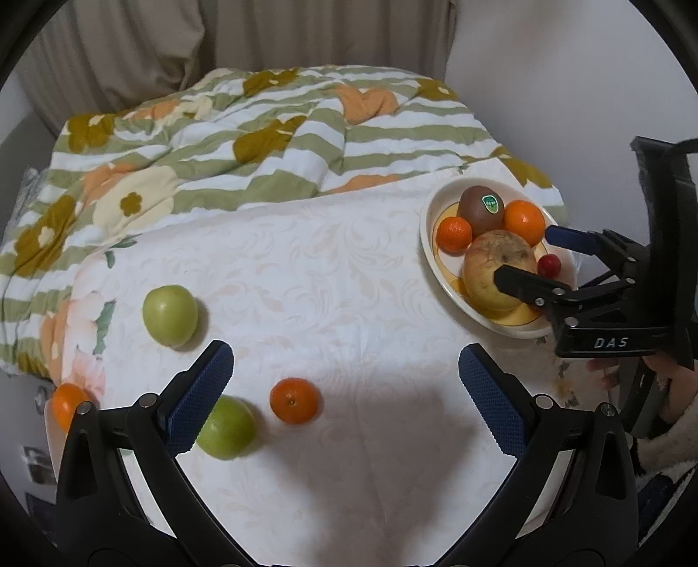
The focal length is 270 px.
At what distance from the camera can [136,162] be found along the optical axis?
1.895 ft

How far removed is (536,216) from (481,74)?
97.5 centimetres

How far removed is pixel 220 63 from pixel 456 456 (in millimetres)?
1463

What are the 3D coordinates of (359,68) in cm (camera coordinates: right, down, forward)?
(5.5, -86.3, 93.5)

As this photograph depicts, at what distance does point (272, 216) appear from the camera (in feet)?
0.94

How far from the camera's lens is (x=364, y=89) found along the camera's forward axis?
80.1 centimetres

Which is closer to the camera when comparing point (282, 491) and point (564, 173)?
point (282, 491)

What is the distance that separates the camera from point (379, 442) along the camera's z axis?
180mm

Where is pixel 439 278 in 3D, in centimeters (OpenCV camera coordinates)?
(7.8, 0.9, 21.7)

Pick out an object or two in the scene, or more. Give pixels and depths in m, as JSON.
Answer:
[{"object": "tablecloth", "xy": [306, 271], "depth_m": 0.254}]

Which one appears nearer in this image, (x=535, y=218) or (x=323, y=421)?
(x=323, y=421)

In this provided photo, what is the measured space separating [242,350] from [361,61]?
1386 millimetres

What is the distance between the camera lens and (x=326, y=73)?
0.87 metres

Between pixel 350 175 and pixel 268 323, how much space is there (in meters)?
0.44

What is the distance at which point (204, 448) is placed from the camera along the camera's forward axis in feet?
0.45

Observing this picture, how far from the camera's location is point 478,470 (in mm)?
162

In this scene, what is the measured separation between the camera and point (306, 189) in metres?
0.50

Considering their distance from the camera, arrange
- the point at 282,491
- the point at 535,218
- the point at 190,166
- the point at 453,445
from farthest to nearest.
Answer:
the point at 190,166 > the point at 535,218 > the point at 453,445 > the point at 282,491
